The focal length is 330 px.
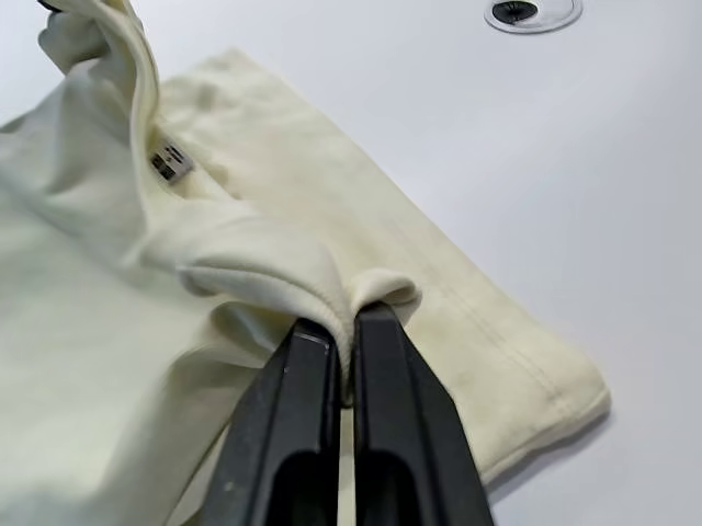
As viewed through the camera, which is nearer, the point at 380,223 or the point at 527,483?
the point at 527,483

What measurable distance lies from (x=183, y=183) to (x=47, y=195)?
0.08 metres

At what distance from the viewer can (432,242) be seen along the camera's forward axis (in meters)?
0.15

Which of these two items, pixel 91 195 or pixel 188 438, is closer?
pixel 188 438

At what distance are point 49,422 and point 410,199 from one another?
18.8 centimetres

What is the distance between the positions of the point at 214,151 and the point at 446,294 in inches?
6.15

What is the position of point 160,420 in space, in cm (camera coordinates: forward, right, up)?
(12.3, -7.0, -5.1)

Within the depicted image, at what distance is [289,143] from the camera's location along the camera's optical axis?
0.20 meters

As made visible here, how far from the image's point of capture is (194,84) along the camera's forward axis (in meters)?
0.23

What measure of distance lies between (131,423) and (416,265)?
12.9 centimetres

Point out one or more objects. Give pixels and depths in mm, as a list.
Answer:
- fabric (263, 263): 77 mm
- small label (167, 162): 184 mm

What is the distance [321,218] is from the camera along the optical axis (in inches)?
6.55

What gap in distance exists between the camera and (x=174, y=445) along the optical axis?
119 mm

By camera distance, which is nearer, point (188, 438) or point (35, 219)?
point (188, 438)

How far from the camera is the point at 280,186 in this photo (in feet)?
0.59

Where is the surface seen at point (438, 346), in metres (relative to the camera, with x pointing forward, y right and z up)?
(0.126, 0.033, -0.025)

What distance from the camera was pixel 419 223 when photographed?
159 mm

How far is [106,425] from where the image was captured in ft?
0.43
